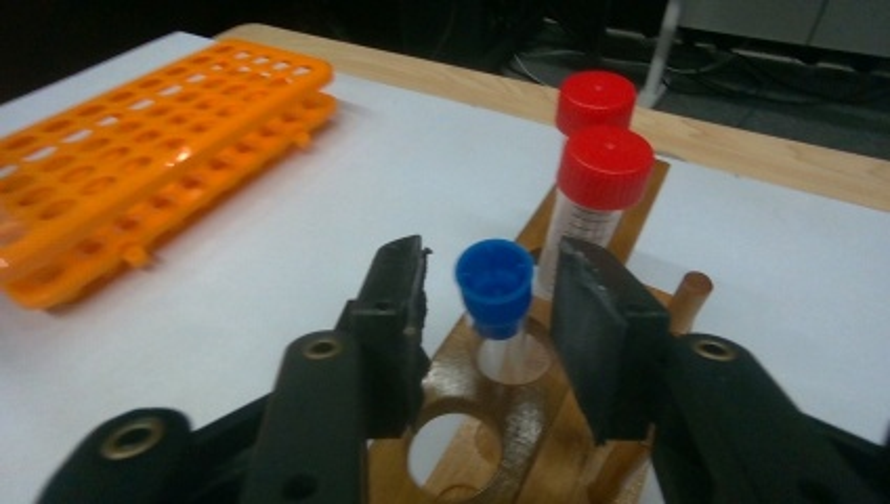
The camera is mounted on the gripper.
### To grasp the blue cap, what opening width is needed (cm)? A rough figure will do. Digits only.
1

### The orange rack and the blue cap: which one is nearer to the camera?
blue cap

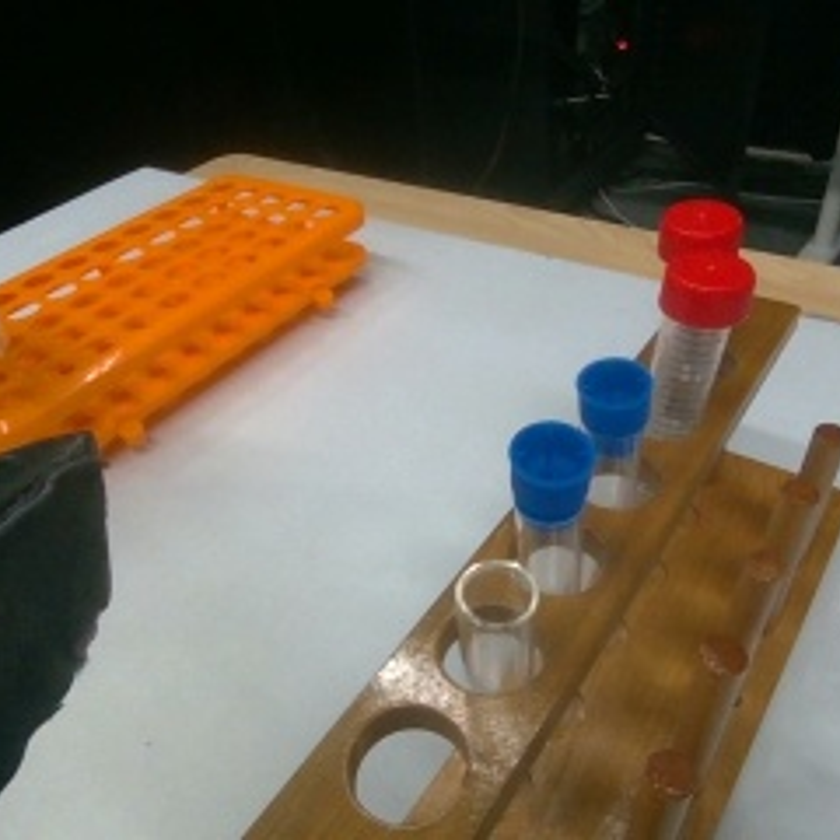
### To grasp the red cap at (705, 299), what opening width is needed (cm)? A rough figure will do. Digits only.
2

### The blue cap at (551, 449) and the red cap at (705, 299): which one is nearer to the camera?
blue cap

